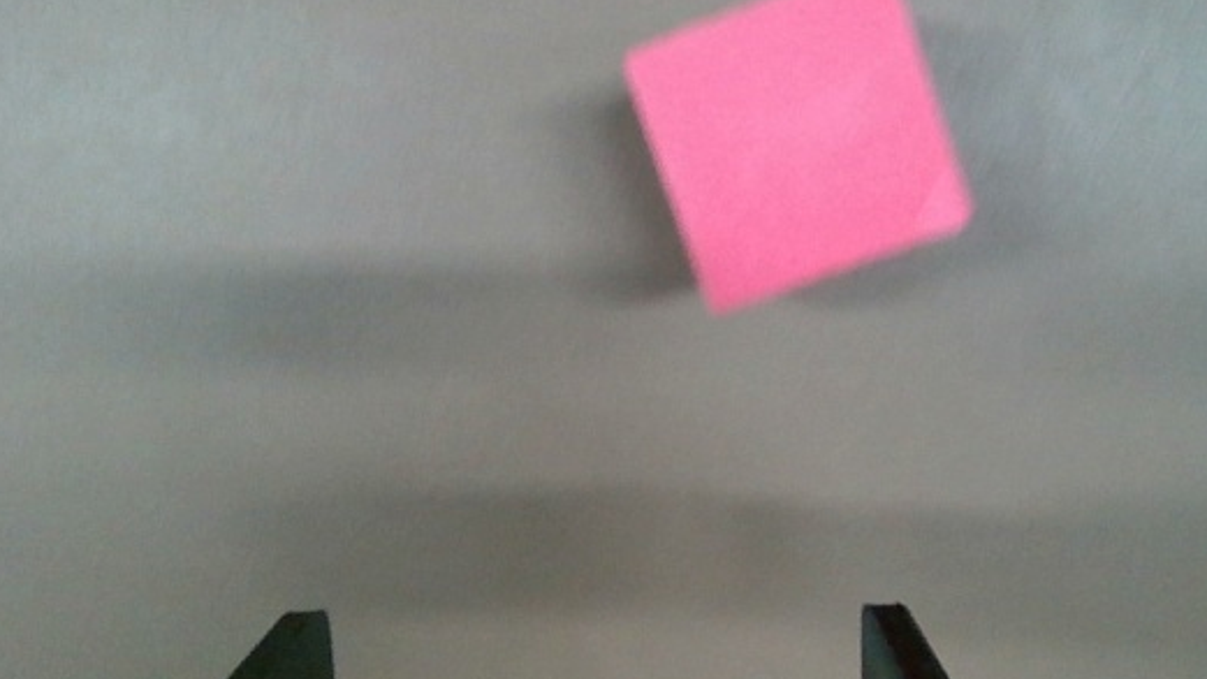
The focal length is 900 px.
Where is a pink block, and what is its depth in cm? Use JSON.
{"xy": [788, 114], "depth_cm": 19.2}
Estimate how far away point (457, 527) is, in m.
0.270
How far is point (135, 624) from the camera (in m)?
0.282
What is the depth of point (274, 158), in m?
0.263
